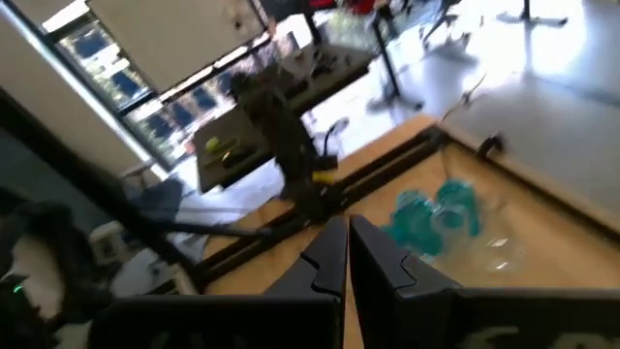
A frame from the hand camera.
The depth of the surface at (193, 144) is 1.399 metres.
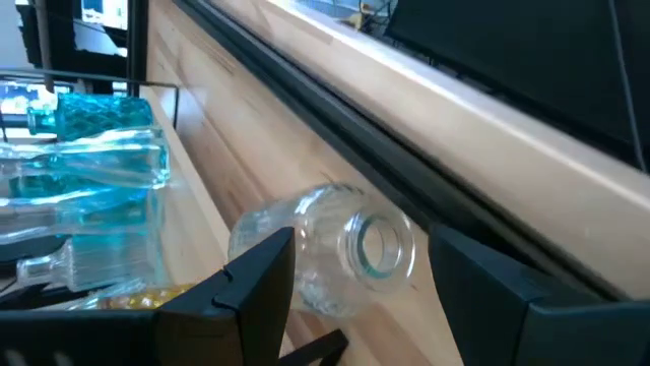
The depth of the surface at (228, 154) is 0.325 metres.
